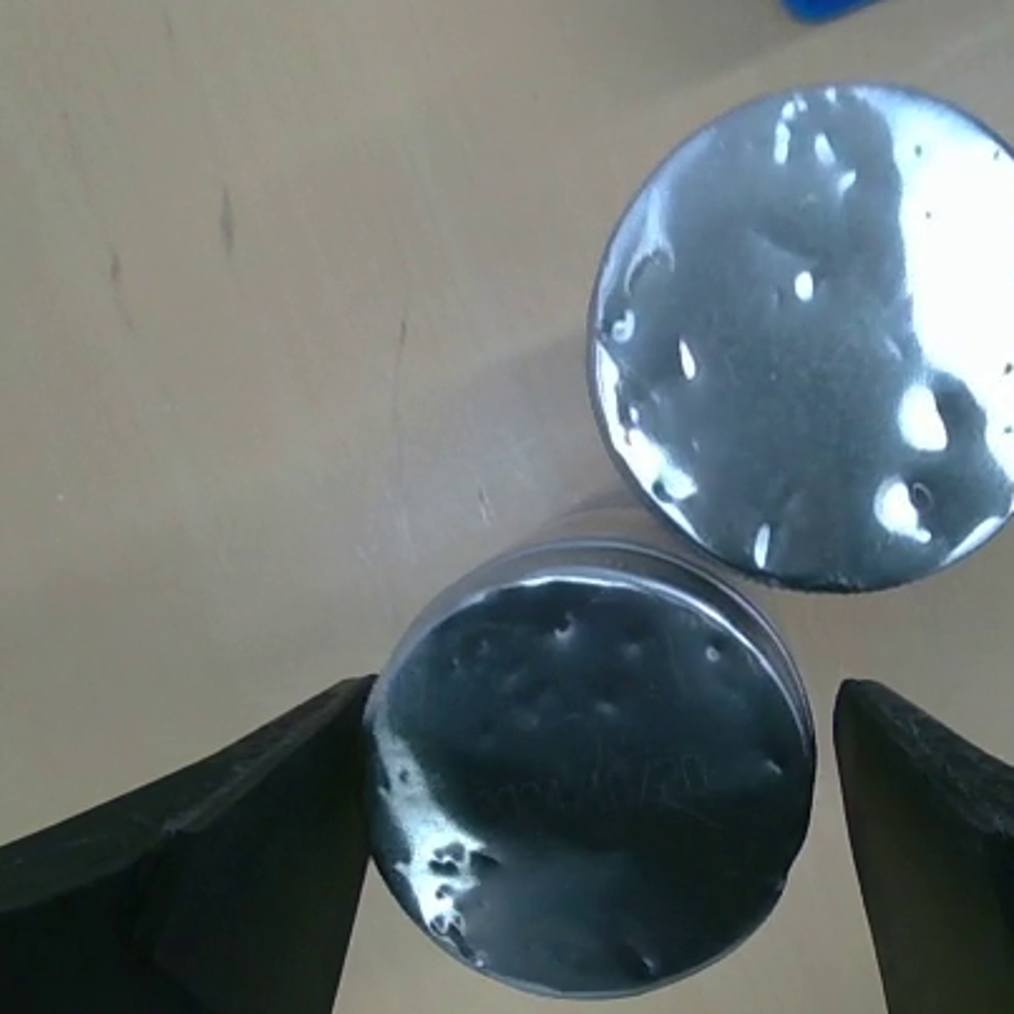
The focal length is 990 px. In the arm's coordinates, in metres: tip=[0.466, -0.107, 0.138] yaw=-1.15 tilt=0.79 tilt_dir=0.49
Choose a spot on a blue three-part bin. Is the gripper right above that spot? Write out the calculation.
Blue three-part bin: pixel (819, 6)
Where the gripper would land: (609, 695)
Error right in the image ~ 0.041 m
Error up in the image ~ 0.147 m
Image right, in the arm's axes = (cos(yaw), sin(yaw)) = (cos(-1.15), sin(-1.15)) = (0.408, -0.913)
Image up, in the arm's axes = (-sin(yaw), cos(yaw)) = (0.913, 0.408)
Move = error right * image right + error up * image up = 0.041 * (0.408, -0.913) + 0.147 * (0.913, 0.408) = (0.151, 0.023) m
Target = tip + move = (0.466, -0.107) + (0.151, 0.023) = (0.617, -0.084) m
Length of the move = sqrt(0.151**2 + 0.023**2) = 0.153 m
Lined up (within 0.02 m)? 0.153 >= 0.02, so no
